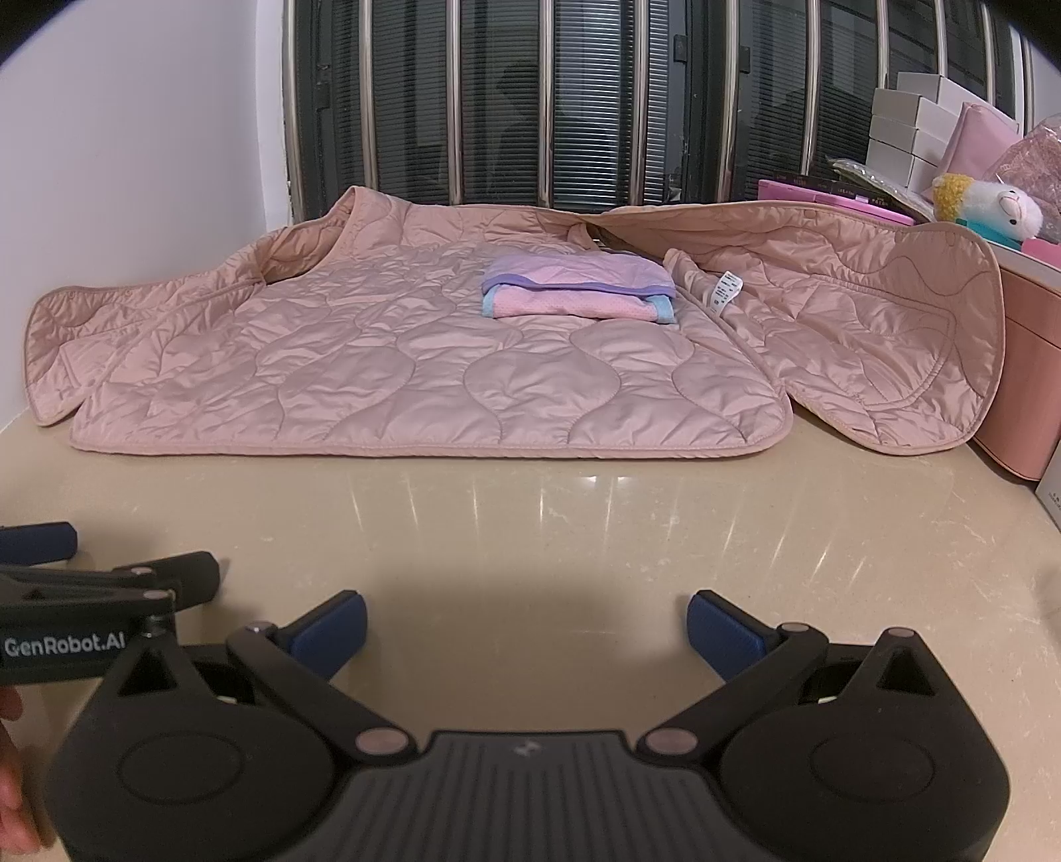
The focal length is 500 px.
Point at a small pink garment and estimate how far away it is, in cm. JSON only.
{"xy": [510, 300], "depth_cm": 36.3}
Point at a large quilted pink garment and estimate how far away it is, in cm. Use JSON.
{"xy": [344, 333], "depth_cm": 34.9}
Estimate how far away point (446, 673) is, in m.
0.141
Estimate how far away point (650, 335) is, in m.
0.325
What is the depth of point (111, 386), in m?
0.291
